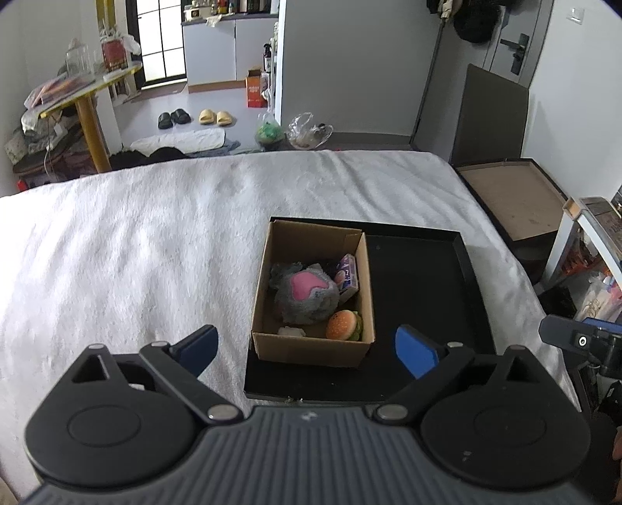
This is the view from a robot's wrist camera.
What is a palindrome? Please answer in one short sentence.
A palindrome is a word or phrase that reads the same forwards and backwards.
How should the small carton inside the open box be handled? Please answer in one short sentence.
It should be gripped gently by its sides so that it is not crushed.
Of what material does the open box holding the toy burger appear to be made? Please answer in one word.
Cardboard
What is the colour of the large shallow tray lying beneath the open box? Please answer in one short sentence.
The tray is black.
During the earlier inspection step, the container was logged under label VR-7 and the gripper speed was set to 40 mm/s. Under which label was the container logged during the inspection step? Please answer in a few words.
Label VR-7
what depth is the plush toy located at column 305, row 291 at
~15.2 inches
